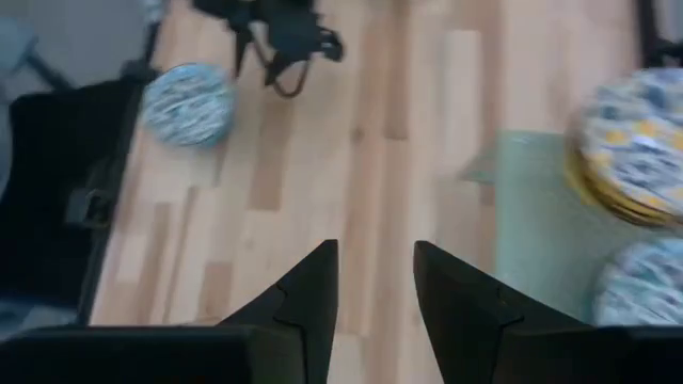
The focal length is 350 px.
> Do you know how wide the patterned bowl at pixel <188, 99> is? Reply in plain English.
The physical width of the patterned bowl at pixel <188, 99> comes out to 11.8 cm.
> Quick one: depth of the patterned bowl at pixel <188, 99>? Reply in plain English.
Seen from the camera, the patterned bowl at pixel <188, 99> lies at a depth of 49.2 cm.
